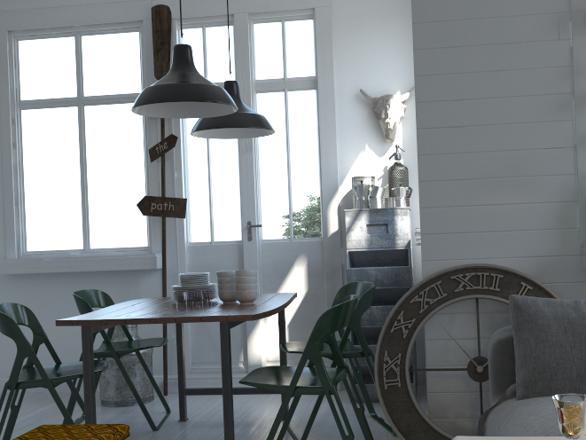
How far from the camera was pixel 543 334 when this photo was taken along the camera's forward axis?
12.0 ft

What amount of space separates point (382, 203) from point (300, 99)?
4.21ft

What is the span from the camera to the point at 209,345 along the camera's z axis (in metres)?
7.06

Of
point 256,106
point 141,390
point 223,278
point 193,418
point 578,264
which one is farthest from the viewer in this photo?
point 256,106

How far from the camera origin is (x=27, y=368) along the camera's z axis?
5.02 m

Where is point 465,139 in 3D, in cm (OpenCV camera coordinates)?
(96, -45, 435)

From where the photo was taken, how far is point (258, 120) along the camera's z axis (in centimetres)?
589

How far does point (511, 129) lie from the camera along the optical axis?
4302 mm

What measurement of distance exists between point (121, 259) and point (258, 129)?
176 cm

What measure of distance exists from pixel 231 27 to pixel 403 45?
1549 millimetres

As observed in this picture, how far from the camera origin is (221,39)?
7097mm

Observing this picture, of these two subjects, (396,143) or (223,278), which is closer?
(223,278)

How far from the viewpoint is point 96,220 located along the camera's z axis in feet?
23.9

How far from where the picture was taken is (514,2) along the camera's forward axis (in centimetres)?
431

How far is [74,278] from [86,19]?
2.34 m

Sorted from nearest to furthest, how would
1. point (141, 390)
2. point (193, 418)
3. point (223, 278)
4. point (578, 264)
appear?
point (578, 264), point (223, 278), point (193, 418), point (141, 390)

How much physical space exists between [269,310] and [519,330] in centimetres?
140

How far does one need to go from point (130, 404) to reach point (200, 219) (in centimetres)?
172

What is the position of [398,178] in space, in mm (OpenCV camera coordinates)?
(882, -344, 6534)

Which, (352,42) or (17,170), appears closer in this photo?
(352,42)

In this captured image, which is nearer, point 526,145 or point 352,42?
point 526,145

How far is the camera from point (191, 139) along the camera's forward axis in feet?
23.4

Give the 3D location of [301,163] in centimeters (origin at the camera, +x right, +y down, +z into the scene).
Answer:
(8, -50, 695)
